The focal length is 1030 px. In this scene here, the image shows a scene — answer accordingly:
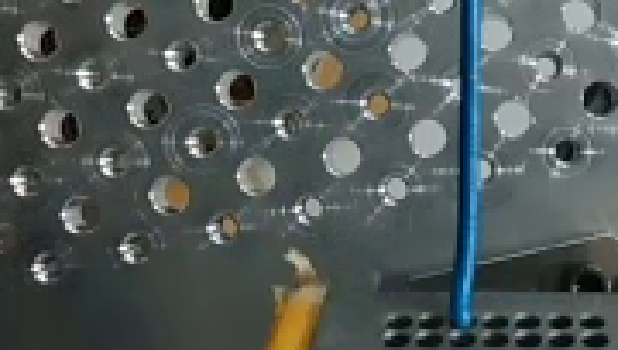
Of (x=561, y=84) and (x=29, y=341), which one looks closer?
(x=561, y=84)

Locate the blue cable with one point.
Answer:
[472, 53]

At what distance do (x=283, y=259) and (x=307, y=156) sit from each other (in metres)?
0.02

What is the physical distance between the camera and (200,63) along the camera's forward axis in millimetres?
240

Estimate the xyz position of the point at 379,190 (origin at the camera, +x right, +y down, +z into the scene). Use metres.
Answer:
(0.016, 0.003, 0.235)

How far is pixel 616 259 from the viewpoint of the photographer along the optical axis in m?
0.22

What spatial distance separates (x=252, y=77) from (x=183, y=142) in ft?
0.07

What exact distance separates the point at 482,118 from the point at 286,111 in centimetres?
4.4

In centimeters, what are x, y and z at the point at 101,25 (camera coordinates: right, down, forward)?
(-4.6, -3.3, 24.3)

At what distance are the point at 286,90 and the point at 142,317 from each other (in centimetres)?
6.1

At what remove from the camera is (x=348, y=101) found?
235mm

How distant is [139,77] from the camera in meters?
0.24

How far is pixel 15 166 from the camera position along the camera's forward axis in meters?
0.25

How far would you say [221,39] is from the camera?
0.24m

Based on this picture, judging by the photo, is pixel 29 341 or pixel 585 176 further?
pixel 29 341

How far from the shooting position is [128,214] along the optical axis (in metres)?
0.24

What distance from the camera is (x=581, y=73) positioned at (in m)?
0.23
